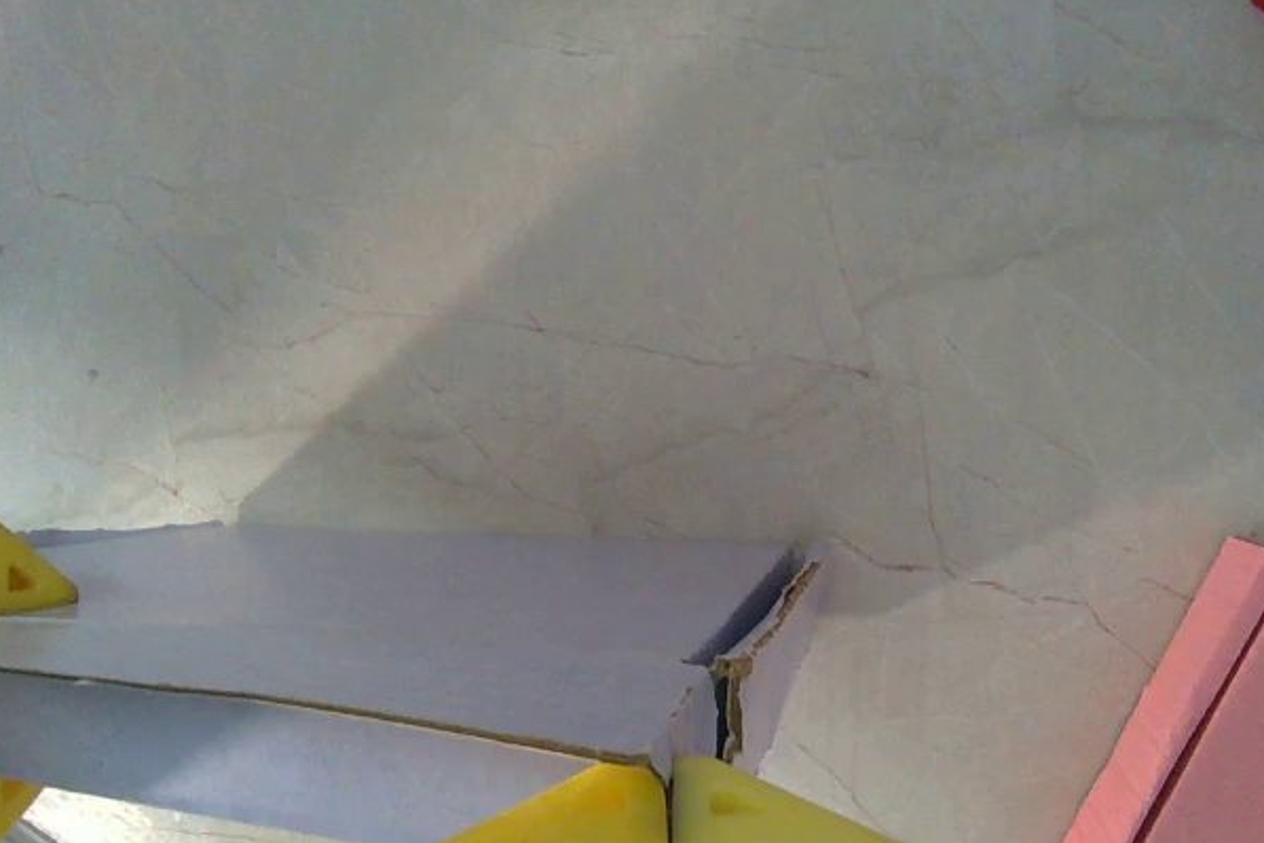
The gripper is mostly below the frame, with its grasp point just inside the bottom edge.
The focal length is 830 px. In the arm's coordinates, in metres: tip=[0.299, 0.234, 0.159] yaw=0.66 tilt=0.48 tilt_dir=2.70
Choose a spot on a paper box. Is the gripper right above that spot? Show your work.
Paper box: pixel (366, 687)
Going straight down, the gripper lands at: (698, 752)
Gap right in the image ≈ -0.045 m
Gap up in the image ≈ 0.007 m
Image right, in the arm's axes = (cos(yaw), sin(yaw)) = (cos(0.66), sin(0.66)) = (0.790, 0.613)
Image up, in the arm's axes = (-sin(yaw), cos(yaw)) = (-0.613, 0.790)
Move = gap right × image right + gap up × image up = -0.045 × (0.790, 0.613) + 0.007 × (-0.613, 0.790) = (-0.040, -0.022) m
Goal = tip + move = (0.299, 0.234) + (-0.040, -0.022) = (0.259, 0.212) m
Length of the move = √((-0.040)² + (-0.022)²) = 0.046 m
Lined up (within 0.02 m)? 0.046 ≥ 0.02, so no
